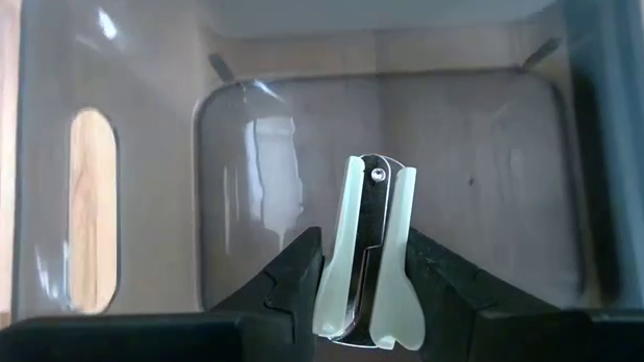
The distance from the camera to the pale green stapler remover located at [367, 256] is 0.099 m.
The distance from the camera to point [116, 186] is 0.158 m.
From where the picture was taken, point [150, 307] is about 0.153 m away.
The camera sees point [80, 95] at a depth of 0.162 m.
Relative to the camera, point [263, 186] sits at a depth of 0.155 m.
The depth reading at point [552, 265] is 0.148 m.
